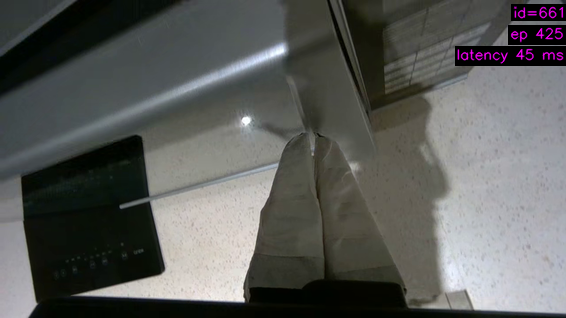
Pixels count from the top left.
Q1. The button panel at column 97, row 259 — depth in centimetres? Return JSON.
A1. {"answer_cm": 50.8}

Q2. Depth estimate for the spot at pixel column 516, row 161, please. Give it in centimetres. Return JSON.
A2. {"answer_cm": 29.0}

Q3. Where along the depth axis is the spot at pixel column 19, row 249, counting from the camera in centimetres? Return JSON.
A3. {"answer_cm": 60.8}

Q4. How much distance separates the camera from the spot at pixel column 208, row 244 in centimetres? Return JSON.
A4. {"answer_cm": 42.3}

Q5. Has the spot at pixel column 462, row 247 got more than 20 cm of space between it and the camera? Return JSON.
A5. {"answer": true}

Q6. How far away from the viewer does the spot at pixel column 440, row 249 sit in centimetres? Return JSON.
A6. {"answer_cm": 31.4}

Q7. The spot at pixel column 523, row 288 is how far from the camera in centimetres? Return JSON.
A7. {"answer_cm": 28.7}

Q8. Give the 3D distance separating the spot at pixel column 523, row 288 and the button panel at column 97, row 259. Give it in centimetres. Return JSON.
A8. {"answer_cm": 62.5}

